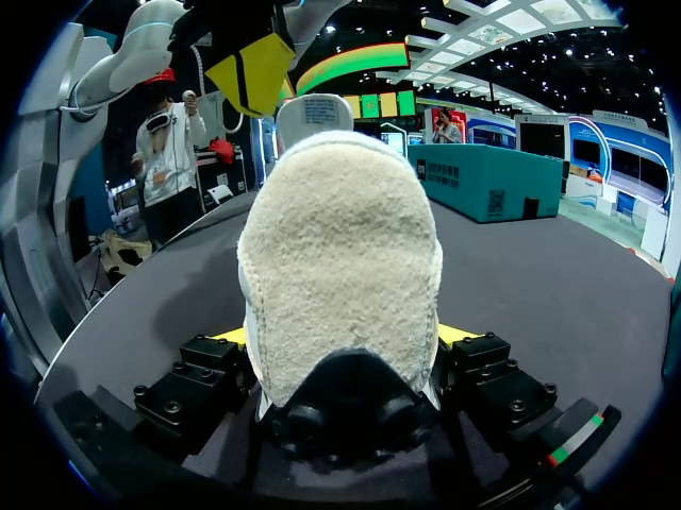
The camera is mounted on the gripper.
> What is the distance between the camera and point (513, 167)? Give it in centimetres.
30.9 centimetres
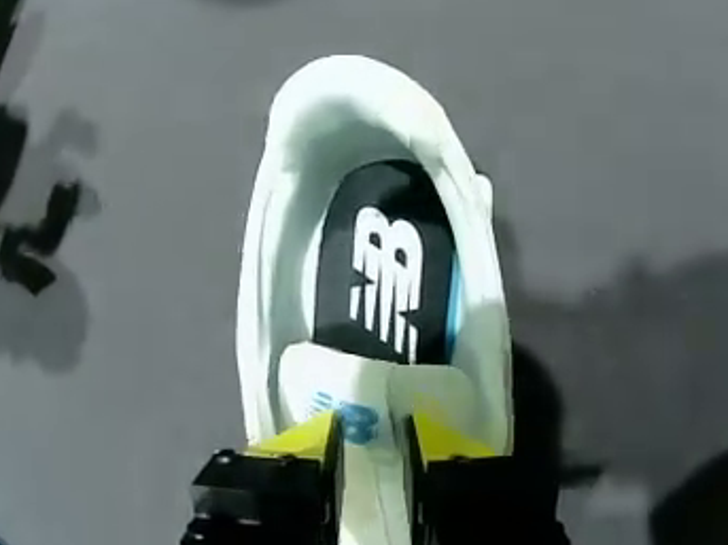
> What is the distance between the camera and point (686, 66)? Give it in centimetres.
19.8 centimetres
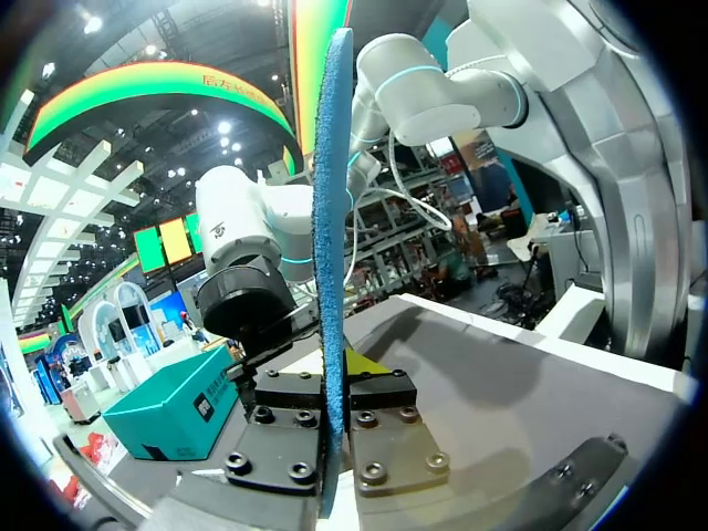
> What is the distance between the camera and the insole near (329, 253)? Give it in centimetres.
7.5 centimetres
